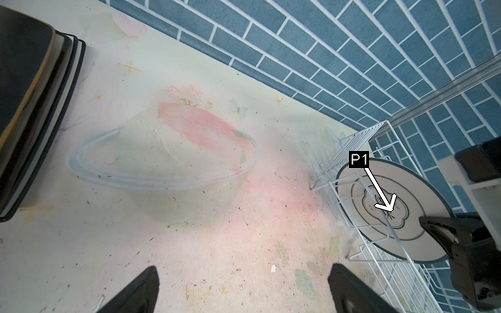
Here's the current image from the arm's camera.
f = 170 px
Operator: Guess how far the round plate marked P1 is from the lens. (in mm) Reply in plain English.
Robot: It's roughly 282 mm from the lens.
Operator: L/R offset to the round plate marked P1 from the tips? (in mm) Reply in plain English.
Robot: Close to 240 mm to the right.
